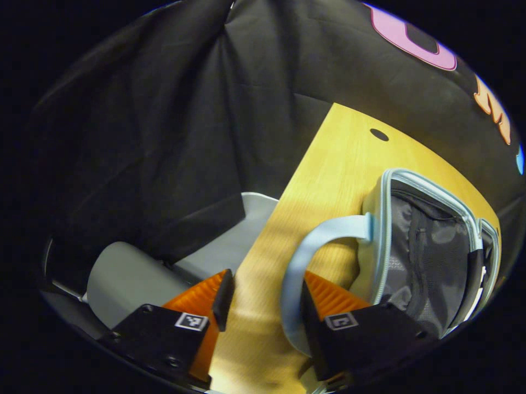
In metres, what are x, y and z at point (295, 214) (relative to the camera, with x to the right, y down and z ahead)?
(0.038, 0.024, 0.202)

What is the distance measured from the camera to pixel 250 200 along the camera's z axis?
3.089 ft

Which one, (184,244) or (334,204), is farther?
(184,244)

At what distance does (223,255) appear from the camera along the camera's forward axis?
0.780m

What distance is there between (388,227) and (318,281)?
0.076 metres

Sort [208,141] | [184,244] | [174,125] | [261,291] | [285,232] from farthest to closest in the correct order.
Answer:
[184,244], [208,141], [174,125], [285,232], [261,291]

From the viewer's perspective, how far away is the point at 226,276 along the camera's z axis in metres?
0.127

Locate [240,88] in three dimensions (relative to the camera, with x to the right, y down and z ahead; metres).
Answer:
(-0.080, -0.416, 0.481)

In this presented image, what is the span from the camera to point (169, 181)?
20.21 inches

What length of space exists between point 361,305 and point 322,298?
0.088 ft

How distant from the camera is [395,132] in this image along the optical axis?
380 mm

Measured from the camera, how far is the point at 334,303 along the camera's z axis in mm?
80

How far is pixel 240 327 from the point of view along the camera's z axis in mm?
122

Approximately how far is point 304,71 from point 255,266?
0.595 metres

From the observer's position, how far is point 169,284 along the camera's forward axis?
29.2 cm

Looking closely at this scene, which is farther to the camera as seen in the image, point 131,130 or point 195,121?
point 195,121

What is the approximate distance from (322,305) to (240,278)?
0.094 m

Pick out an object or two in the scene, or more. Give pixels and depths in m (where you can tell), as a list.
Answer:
- handle (298, 257): 0.131 m
- lid (425, 257)
